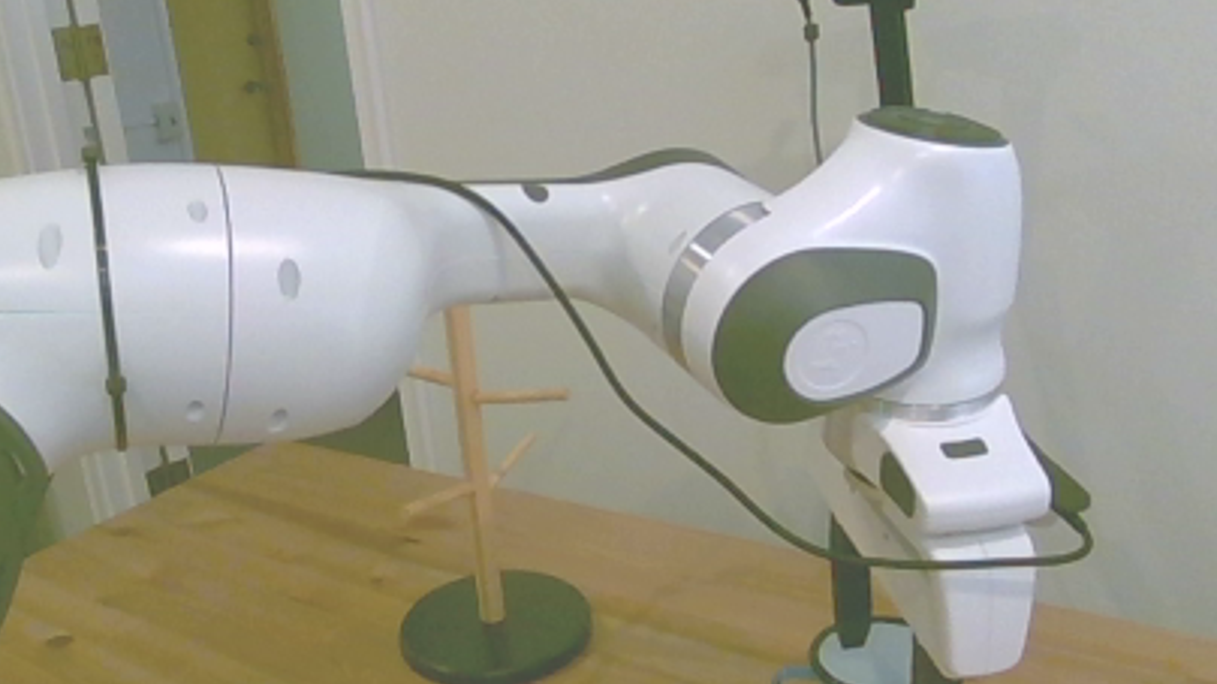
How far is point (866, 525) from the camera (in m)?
0.650
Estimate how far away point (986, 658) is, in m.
0.558
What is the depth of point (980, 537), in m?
0.551
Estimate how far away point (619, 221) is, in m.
0.597
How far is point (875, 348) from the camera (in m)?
0.517
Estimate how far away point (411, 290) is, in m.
0.449
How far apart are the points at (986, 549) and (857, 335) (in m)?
0.127
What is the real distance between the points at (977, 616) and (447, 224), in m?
0.304
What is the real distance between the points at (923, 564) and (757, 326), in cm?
17.6
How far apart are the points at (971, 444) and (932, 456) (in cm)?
2.1
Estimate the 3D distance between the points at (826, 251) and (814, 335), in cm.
3.7
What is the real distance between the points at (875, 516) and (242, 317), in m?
0.384
